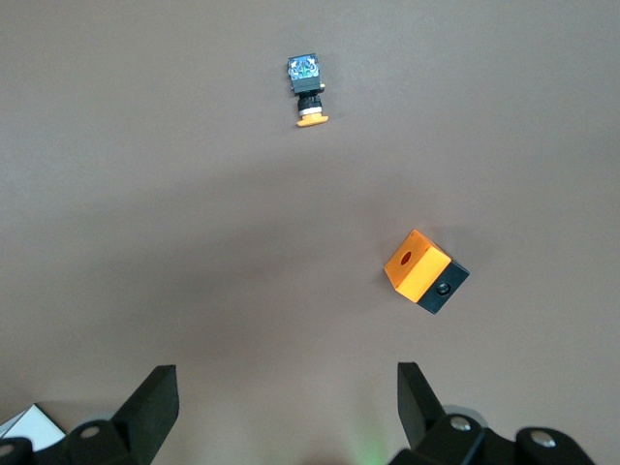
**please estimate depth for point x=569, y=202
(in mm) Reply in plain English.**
Along the camera's viewing axis, point x=569, y=202 is 518 mm out.

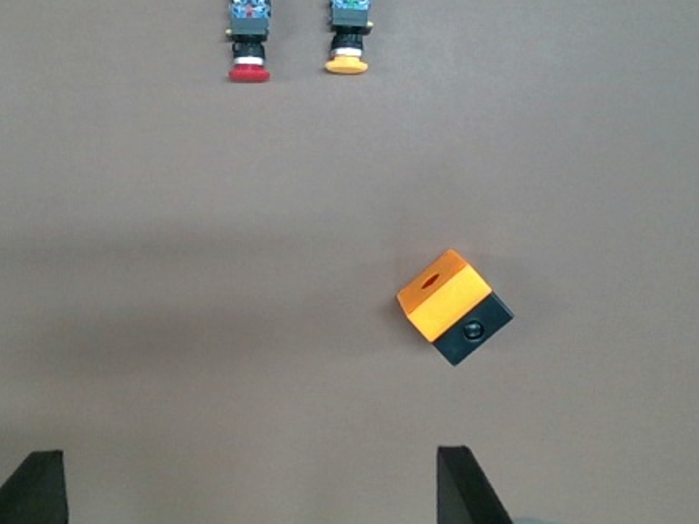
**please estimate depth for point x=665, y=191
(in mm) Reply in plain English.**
Along the camera's viewing axis, point x=665, y=191 is 636 mm out.

